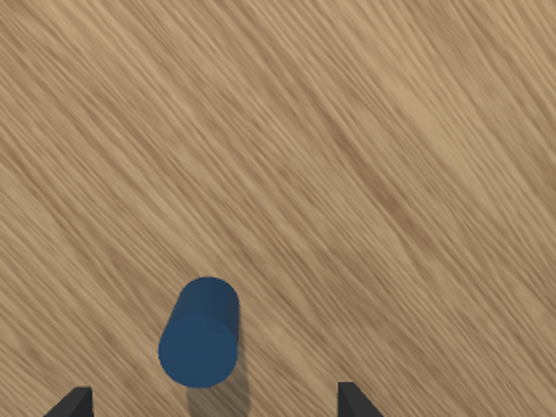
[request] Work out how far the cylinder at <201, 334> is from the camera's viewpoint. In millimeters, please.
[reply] That's 187 millimeters.
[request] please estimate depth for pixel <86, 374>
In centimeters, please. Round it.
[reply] Somewhere near 24 centimeters.
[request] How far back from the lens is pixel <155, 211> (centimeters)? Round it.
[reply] Approximately 23 centimeters.
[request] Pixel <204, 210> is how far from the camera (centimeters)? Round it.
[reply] Somewhere near 23 centimeters.
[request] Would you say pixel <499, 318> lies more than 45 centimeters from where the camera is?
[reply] no
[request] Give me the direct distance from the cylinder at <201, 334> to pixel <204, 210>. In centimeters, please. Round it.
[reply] About 7 centimeters, straight-line.
